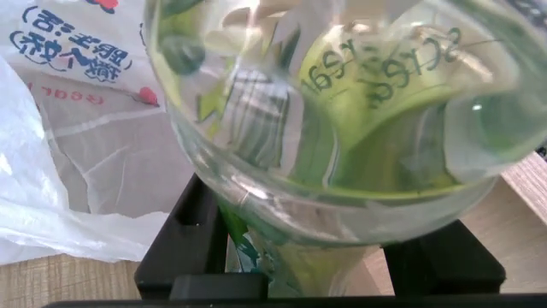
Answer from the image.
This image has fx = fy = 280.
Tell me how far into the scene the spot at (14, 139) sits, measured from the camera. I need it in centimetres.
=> 12.5
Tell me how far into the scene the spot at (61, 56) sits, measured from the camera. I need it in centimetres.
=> 28.5
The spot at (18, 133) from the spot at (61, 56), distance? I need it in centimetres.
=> 21.1
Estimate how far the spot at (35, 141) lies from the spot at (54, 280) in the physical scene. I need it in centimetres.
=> 12.1
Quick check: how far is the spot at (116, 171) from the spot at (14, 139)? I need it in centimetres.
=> 15.9
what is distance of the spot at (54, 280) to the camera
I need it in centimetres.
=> 19.5
